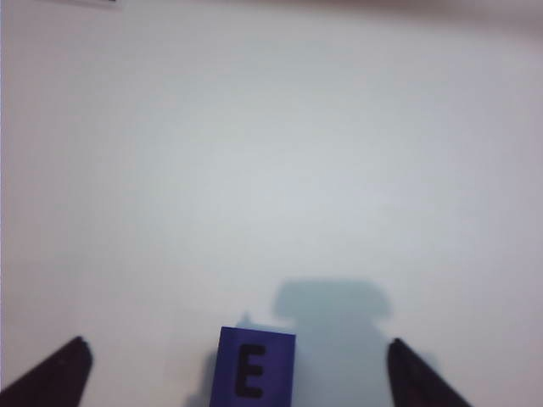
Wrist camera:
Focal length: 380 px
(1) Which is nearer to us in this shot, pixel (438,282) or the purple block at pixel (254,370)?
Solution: purple block at pixel (254,370)
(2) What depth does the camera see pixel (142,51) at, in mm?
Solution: 445
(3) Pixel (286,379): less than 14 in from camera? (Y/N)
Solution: Y
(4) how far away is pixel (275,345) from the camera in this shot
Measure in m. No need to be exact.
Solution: 0.26
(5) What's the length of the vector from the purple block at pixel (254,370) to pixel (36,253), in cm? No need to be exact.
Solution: 23
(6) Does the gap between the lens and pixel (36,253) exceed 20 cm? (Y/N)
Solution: Y
